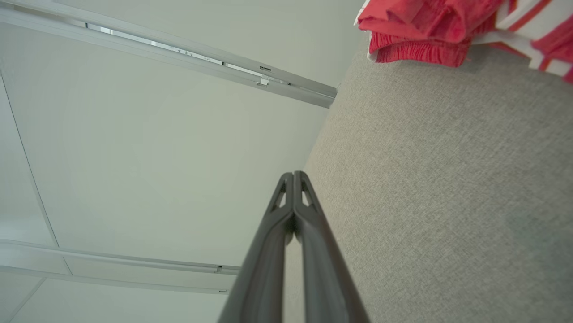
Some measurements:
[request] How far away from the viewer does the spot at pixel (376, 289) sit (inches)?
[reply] approximately 8 in
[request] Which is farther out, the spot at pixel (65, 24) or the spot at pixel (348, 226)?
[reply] the spot at pixel (65, 24)
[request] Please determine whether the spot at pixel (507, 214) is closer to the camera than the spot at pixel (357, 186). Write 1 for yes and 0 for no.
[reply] 1
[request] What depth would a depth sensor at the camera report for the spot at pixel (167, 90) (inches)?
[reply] approximately 24 in
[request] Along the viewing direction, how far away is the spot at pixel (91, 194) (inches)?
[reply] approximately 28 in
